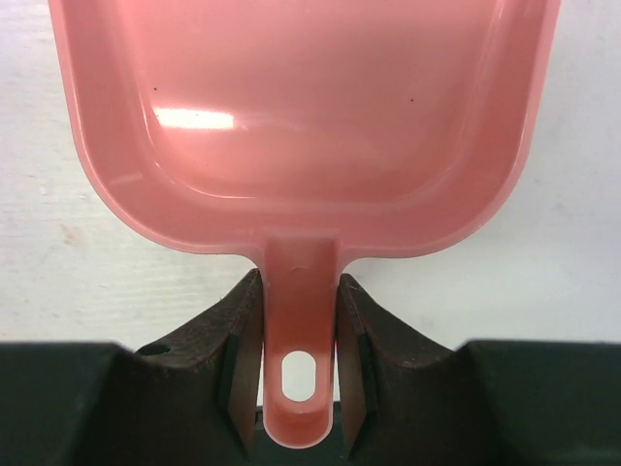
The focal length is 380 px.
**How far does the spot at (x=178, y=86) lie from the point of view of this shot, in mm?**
Maybe 148mm.

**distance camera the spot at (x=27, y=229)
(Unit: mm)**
Somewhere near 183mm.

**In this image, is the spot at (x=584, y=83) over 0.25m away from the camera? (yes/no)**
no

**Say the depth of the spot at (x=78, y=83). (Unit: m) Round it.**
Depth: 0.12m.

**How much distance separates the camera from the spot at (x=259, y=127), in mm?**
Depth: 154mm.

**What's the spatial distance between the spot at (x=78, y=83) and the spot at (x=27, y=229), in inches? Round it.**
Somewhere around 4in.

